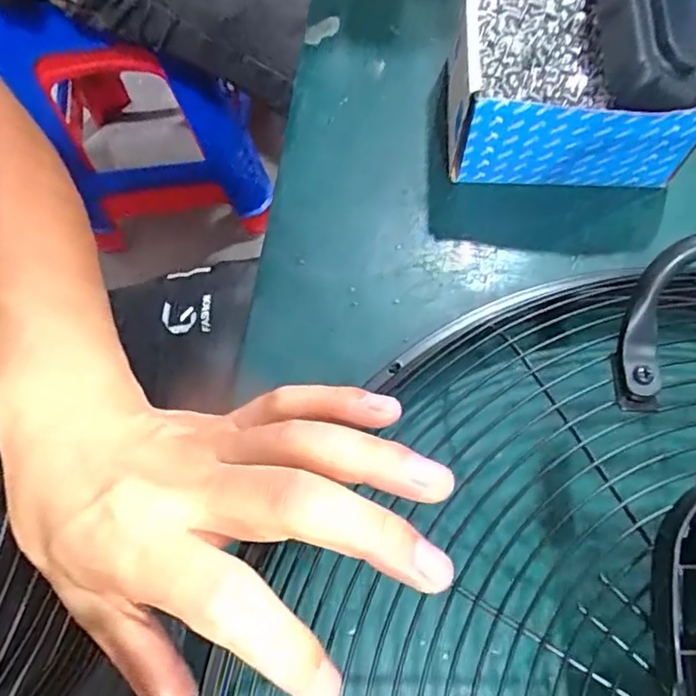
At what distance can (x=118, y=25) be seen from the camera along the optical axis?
0.70 metres

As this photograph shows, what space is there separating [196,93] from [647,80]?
0.75 metres

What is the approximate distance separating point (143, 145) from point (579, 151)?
126.8cm

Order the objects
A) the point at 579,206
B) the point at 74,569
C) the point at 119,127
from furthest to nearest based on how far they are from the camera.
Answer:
the point at 119,127
the point at 579,206
the point at 74,569

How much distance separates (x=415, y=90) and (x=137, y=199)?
0.85m

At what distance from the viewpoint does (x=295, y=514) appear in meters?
0.18

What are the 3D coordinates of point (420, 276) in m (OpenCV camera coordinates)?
(0.042, -0.042, 0.342)

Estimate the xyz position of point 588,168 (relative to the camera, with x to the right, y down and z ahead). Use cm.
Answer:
(13.7, -10.2, 32.9)

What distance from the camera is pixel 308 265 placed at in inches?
13.67

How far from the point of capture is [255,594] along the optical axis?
176mm

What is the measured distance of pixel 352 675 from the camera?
10.56 inches

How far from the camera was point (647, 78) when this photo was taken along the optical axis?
0.887 feet

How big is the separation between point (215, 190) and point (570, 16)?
0.85 metres

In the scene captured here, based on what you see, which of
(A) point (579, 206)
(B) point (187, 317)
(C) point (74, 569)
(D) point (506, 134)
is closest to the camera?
(C) point (74, 569)

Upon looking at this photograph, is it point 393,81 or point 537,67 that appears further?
point 393,81

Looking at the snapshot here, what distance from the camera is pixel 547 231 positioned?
346 millimetres

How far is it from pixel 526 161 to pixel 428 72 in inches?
3.69

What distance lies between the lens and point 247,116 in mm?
1090

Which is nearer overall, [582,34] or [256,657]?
[256,657]

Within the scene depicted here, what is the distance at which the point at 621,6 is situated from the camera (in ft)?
0.97

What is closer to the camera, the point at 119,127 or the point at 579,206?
the point at 579,206

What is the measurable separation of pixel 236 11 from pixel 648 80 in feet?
1.63

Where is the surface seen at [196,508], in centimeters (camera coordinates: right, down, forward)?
(-4.9, 5.2, 19.4)
